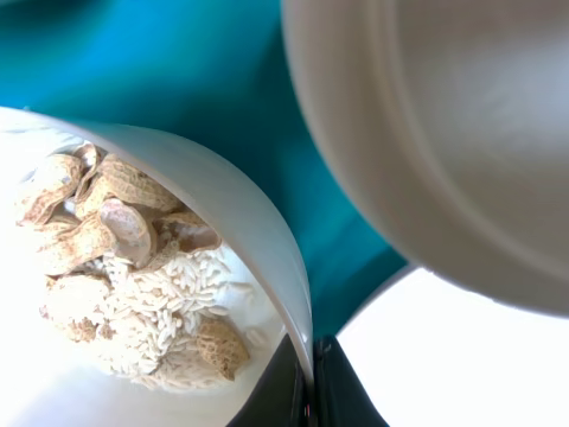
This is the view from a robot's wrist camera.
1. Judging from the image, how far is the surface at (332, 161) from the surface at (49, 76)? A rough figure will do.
It comes to 9 cm.
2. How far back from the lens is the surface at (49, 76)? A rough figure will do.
Around 12 cm.
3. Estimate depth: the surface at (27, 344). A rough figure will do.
Estimated at 13 cm.
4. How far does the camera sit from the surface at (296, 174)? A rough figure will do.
The camera is 12 cm from the surface at (296, 174).
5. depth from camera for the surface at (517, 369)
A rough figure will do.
The surface at (517, 369) sits about 13 cm away.
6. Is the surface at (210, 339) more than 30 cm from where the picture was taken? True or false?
False.
